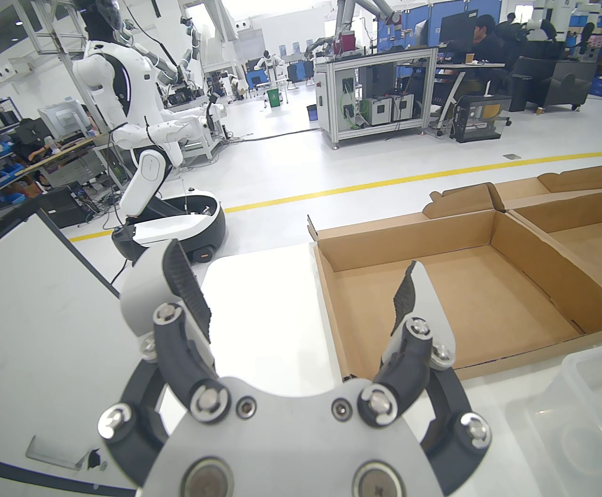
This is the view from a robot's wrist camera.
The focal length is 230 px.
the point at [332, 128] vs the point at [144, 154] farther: The point at [332, 128].
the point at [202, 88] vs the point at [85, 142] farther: The point at [202, 88].
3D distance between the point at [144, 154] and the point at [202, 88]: 3.44 meters.
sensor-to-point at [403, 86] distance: 2.97 meters.
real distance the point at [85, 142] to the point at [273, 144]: 2.48 meters.
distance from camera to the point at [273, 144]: 3.53 meters.
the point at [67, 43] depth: 2.50 meters.
